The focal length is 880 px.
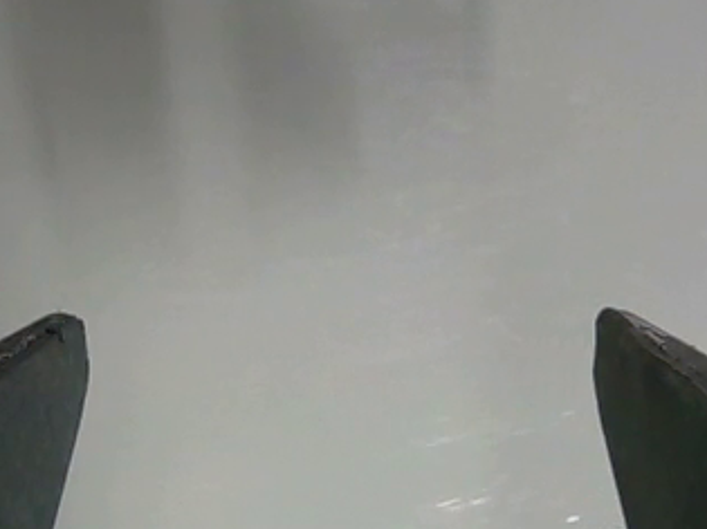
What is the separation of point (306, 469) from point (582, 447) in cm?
8.4

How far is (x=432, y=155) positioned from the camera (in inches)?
7.62

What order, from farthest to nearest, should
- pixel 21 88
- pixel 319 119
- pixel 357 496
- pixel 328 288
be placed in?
1. pixel 357 496
2. pixel 328 288
3. pixel 319 119
4. pixel 21 88

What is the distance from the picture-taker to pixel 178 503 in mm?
226

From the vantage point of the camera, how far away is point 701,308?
243 millimetres

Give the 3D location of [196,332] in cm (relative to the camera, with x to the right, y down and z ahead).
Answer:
(-3.6, 1.5, 20.0)

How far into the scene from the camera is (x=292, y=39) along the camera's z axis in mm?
170

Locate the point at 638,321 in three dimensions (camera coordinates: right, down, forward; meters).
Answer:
(0.044, 0.009, 0.139)

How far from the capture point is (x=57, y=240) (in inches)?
7.03

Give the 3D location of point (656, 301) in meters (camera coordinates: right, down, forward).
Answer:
(0.081, 0.010, 0.237)

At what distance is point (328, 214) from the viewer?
0.19 meters

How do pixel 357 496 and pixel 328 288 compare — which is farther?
pixel 357 496

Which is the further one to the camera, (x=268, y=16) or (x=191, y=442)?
(x=191, y=442)

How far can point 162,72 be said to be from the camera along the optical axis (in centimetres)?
16.6

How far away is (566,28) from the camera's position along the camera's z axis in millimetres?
186

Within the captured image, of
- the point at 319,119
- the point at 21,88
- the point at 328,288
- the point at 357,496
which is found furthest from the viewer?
the point at 357,496

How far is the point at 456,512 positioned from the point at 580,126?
120 mm

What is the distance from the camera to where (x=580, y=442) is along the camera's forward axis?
258 mm

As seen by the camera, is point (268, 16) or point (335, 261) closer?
point (268, 16)

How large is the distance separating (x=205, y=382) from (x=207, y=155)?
0.06 meters

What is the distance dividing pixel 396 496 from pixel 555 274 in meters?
0.08

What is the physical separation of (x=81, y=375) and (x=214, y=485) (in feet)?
0.28

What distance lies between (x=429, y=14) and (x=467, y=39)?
0.035 ft
